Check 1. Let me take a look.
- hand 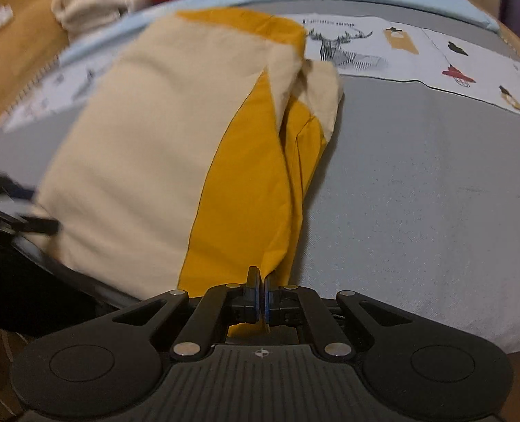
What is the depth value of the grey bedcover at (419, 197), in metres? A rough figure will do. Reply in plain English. It's 0.22 meters away.
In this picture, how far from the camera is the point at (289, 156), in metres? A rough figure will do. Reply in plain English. It's roughly 0.20 meters from the lens.
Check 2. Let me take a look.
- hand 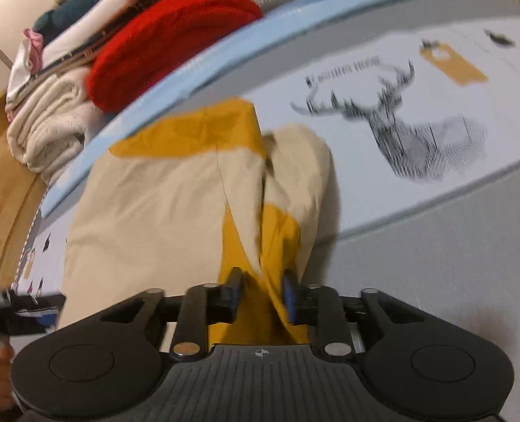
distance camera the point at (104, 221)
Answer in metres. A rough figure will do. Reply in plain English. Roughly 0.24 meters from the viewpoint.
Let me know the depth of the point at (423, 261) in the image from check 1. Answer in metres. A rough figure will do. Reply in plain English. Its depth is about 0.19 meters.
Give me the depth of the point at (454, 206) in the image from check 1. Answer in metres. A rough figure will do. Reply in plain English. Looks like 0.21 meters.
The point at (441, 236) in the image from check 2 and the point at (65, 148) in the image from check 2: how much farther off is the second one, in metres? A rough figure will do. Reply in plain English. 0.60 meters farther.
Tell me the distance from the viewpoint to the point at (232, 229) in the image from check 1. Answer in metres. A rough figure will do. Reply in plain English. Its depth is about 0.17 meters.
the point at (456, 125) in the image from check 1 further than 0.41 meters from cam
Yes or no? No.
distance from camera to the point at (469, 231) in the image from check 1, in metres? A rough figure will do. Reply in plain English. The camera is 0.20 meters from the point at (469, 231) in the image from check 1.
